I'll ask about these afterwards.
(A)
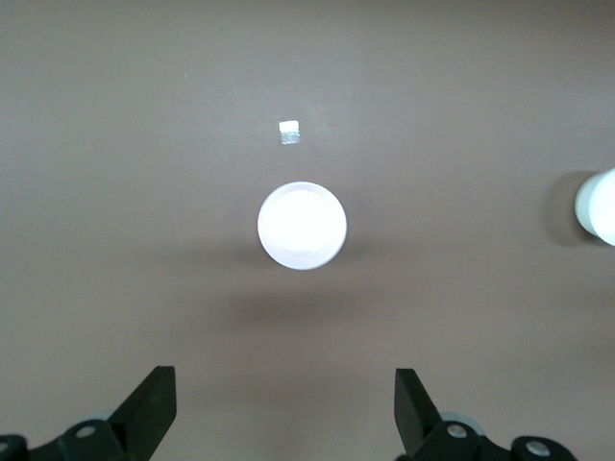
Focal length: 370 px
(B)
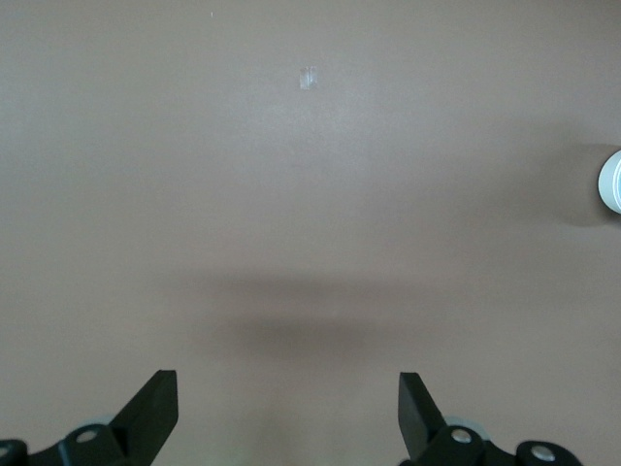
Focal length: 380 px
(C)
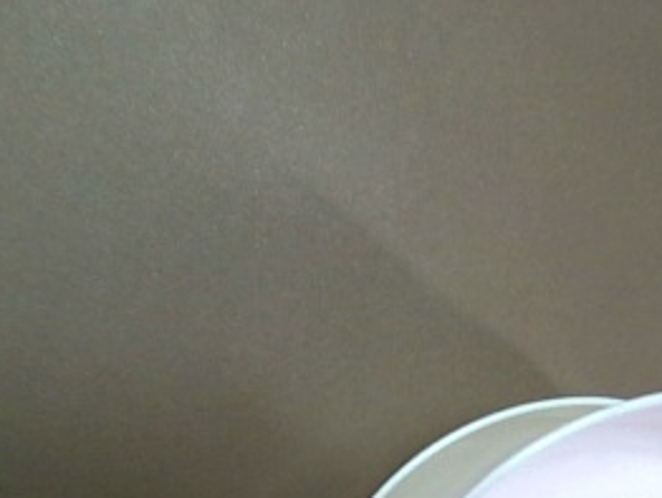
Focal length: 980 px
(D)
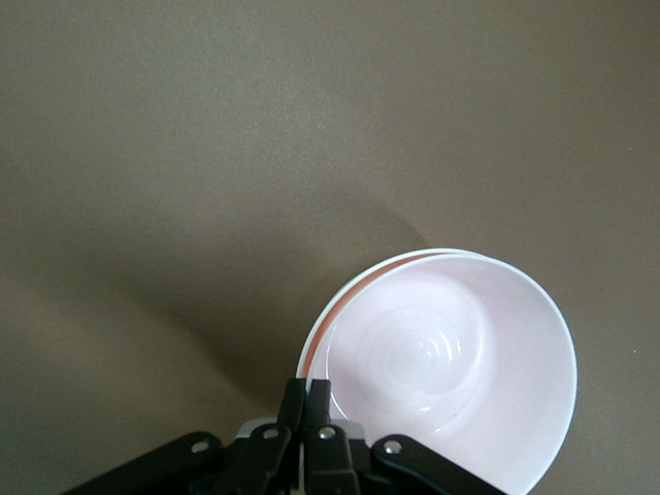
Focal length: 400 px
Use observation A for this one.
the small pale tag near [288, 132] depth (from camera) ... 527 mm
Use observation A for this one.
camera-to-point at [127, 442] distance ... 112 mm
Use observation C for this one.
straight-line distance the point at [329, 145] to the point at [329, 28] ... 27 mm
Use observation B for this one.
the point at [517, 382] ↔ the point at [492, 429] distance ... 92 mm
